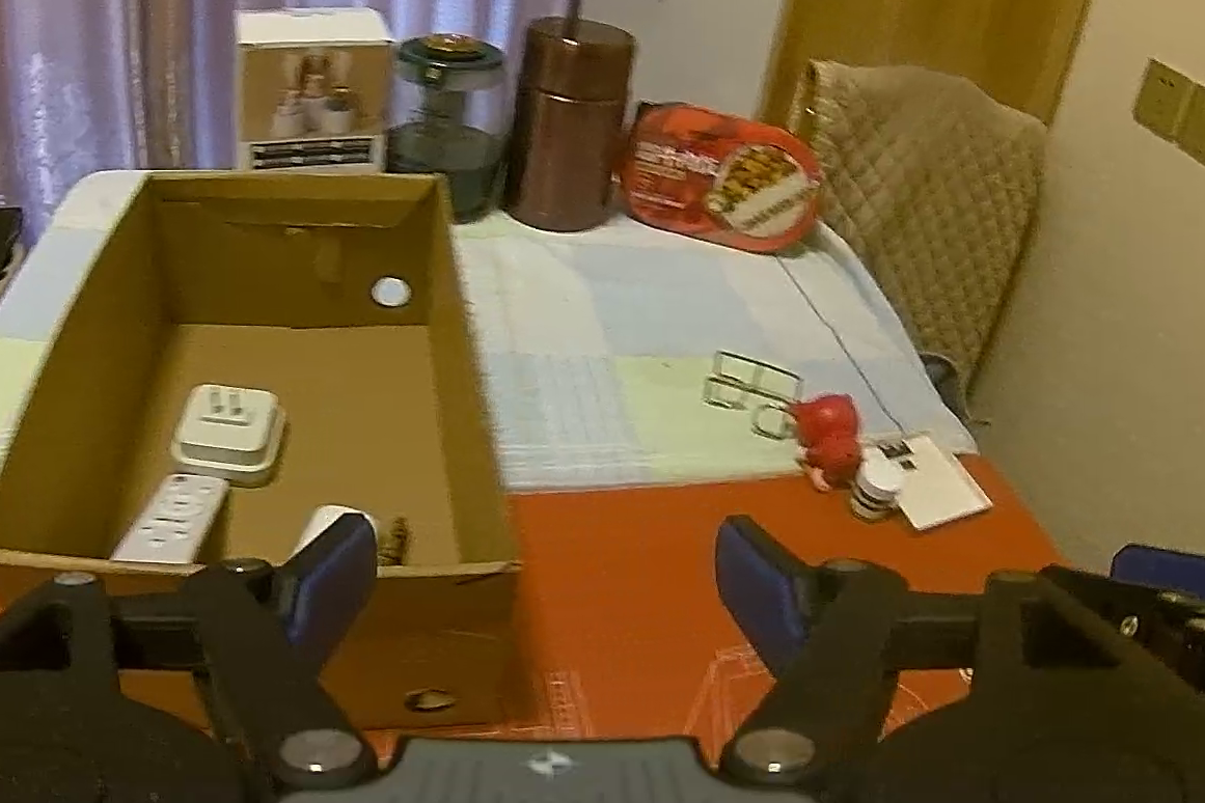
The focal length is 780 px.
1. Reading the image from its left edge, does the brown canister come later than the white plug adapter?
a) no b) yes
b
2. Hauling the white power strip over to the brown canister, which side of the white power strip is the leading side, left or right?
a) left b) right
b
